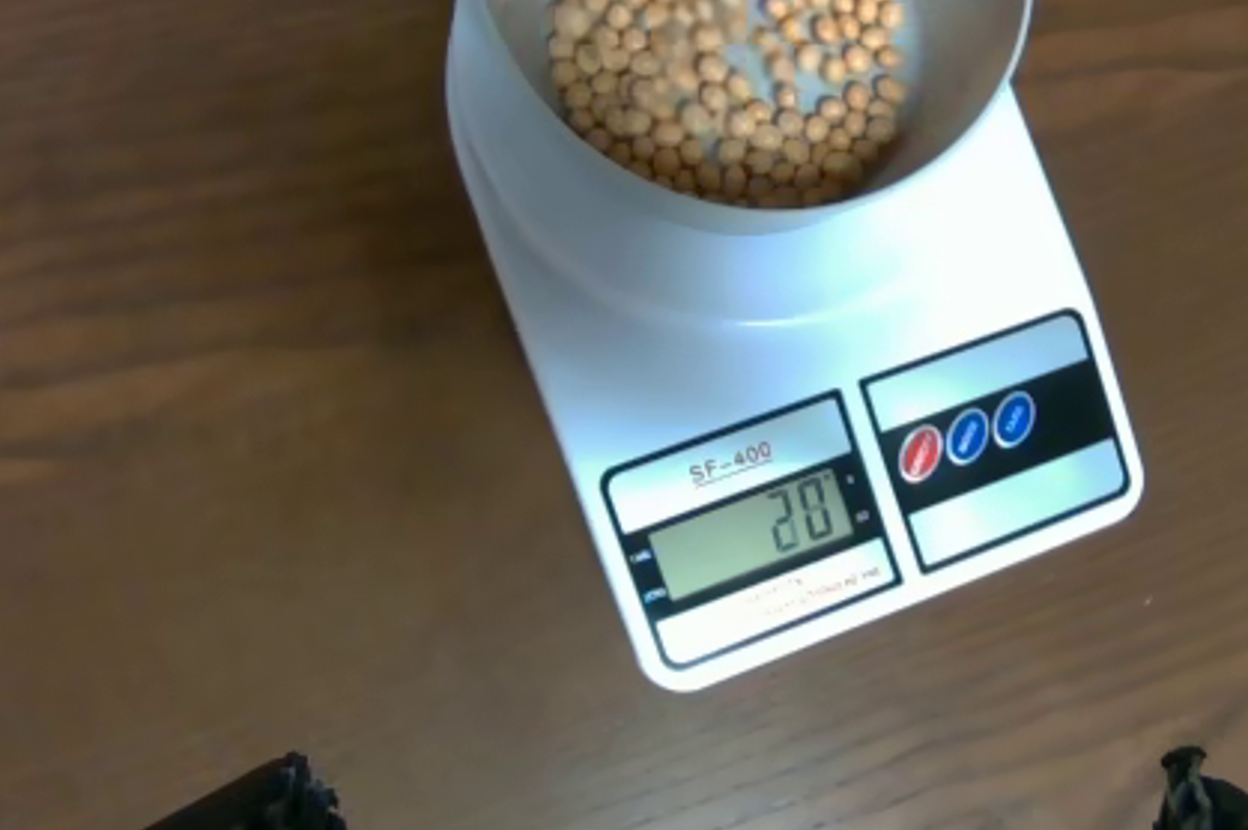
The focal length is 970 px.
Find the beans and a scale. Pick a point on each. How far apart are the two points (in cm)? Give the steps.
Beans: pixel (685, 85), depth ≈ 22.6 cm
Scale: pixel (1046, 503), depth ≈ 27.1 cm
Difference across the image ≈ 13.8 cm
Depth difference = 27.1 - 22.6 = 4.5 cm
Distance = sqrt(difference across the image^2 + depth difference^2) = sqrt(13.8^2 + 4.5^2) = 14.5 cm
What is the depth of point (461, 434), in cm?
26.3
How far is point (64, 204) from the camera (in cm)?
25.2
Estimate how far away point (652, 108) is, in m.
0.226
